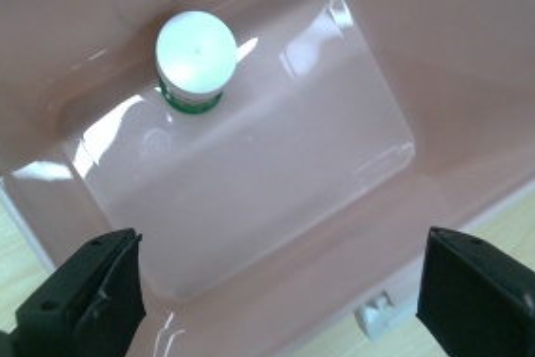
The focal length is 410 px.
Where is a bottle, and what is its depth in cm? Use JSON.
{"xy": [196, 59], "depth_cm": 20.0}
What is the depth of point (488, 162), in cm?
20.7
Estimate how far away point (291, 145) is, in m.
0.268
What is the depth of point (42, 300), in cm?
6.9
